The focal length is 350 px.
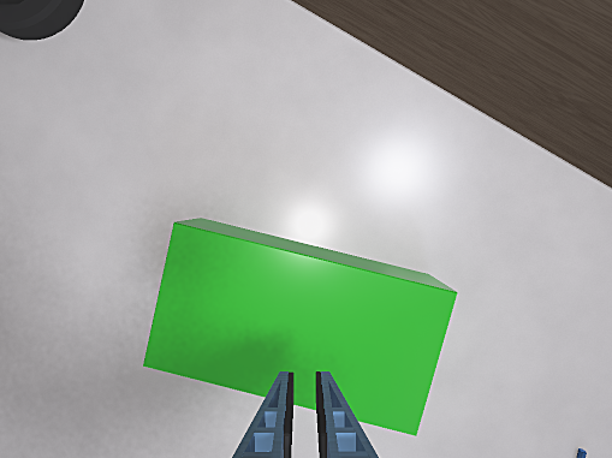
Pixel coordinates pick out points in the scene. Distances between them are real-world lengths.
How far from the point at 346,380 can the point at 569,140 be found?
3.089ft

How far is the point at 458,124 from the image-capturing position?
0.845 feet

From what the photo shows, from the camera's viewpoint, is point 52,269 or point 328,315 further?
point 52,269

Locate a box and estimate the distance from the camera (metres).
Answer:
(298, 321), 0.216 metres

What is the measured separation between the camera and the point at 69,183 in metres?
0.266

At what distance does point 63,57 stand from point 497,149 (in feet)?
1.069

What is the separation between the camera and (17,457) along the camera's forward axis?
0.935ft

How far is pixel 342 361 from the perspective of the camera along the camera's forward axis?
21.7 cm

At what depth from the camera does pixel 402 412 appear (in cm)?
21.9

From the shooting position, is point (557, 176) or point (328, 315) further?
point (557, 176)

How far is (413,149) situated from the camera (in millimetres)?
260

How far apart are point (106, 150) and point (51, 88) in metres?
0.061

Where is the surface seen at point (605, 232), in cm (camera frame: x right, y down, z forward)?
(21.8, 0.3, 26.2)

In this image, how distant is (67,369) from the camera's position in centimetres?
27.8

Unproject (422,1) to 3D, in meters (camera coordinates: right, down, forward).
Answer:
(0.225, -0.438, 0.686)

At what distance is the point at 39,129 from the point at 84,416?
0.227 meters

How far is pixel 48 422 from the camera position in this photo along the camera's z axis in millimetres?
282
